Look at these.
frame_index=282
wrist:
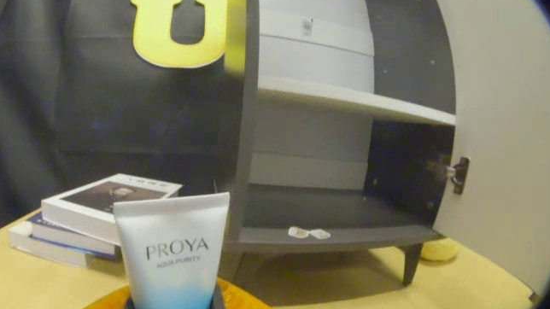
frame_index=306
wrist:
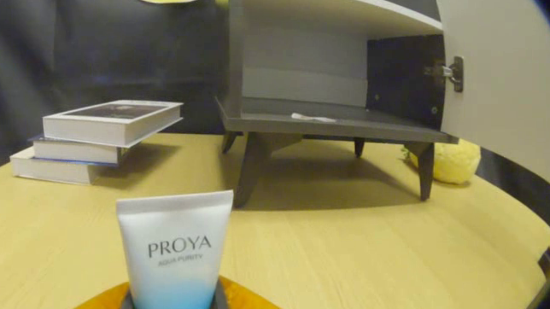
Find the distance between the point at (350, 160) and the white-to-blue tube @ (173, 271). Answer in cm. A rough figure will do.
around 62cm

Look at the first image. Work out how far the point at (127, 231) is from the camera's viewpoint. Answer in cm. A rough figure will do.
around 8cm

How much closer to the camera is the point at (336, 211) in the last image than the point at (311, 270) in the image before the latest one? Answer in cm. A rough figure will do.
8cm

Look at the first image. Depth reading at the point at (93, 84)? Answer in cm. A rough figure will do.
around 63cm

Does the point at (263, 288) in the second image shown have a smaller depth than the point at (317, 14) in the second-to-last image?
yes

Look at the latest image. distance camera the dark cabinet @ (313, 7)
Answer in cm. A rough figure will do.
around 39cm

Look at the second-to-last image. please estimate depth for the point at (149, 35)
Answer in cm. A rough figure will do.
around 68cm

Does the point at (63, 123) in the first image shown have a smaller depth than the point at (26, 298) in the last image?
no

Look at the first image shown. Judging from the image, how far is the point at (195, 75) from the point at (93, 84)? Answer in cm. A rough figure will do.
around 30cm

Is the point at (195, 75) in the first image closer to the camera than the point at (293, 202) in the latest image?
no

